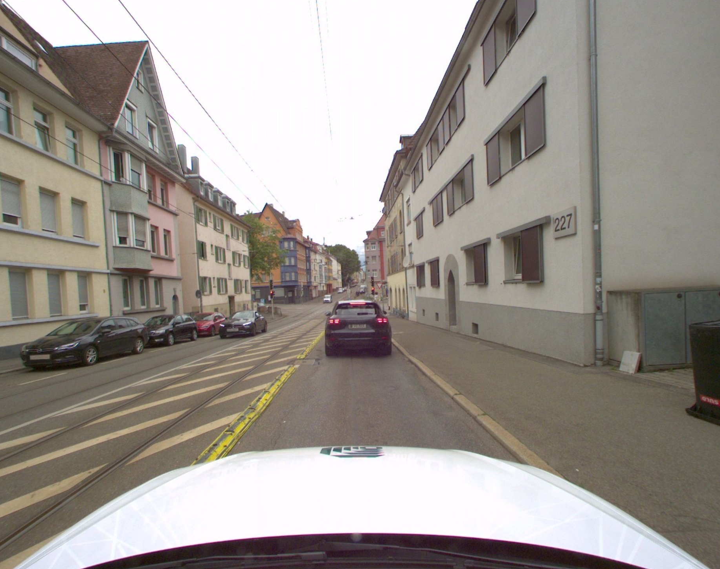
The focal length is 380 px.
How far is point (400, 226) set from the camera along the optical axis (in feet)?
105

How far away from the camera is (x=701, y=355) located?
408 cm

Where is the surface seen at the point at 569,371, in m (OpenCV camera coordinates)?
(3.84, 1.58, 7.09)

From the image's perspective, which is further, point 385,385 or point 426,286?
point 426,286

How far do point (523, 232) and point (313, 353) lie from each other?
23.3 ft

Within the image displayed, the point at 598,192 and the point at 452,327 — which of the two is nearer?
the point at 598,192

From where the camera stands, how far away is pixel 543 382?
6.30 metres

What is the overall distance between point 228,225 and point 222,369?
32149 mm

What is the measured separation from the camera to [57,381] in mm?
8877

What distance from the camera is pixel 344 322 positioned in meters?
10.5

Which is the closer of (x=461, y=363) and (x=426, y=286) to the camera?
(x=461, y=363)

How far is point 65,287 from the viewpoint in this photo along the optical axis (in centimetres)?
1578

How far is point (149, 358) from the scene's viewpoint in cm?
1304

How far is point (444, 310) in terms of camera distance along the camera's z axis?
17.4 metres

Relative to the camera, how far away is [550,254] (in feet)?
27.2

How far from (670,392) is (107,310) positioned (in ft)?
70.0

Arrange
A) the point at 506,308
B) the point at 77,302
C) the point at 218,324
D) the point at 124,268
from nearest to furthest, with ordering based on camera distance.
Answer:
1. the point at 506,308
2. the point at 77,302
3. the point at 124,268
4. the point at 218,324

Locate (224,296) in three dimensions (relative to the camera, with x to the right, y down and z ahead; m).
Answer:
(-13.11, 1.21, 36.38)

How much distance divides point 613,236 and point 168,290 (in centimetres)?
2506

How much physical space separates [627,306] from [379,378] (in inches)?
182

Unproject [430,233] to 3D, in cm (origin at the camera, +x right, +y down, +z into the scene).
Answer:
(357, -256, 1976)

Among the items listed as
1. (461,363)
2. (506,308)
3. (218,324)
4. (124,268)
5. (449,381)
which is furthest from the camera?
(218,324)

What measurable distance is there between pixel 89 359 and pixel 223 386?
22.4 ft
